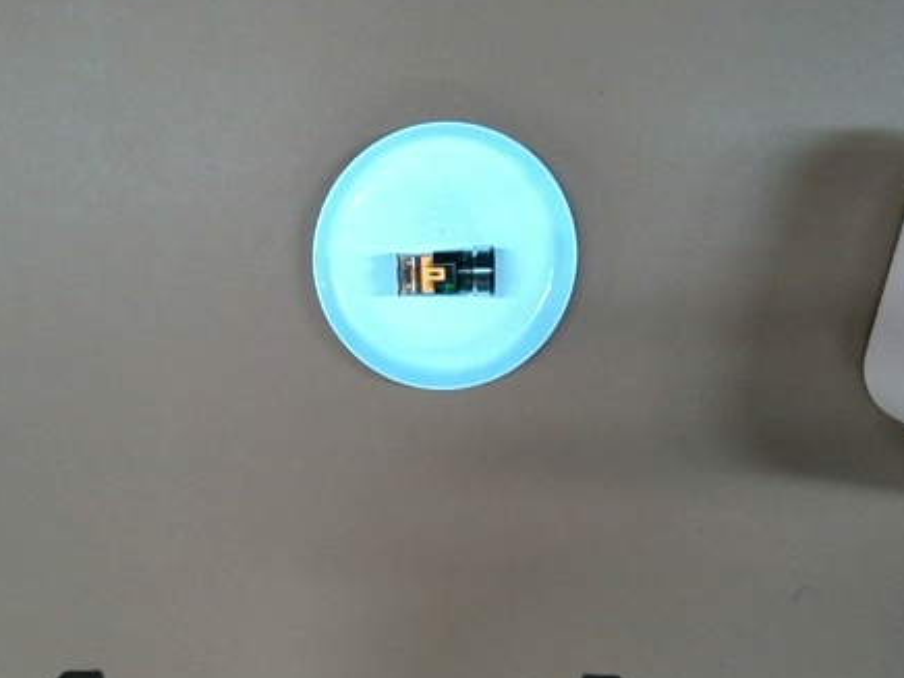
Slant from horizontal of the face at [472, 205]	3 deg
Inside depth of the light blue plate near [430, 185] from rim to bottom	11 millimetres
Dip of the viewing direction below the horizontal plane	81 deg
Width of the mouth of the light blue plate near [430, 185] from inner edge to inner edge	173 millimetres
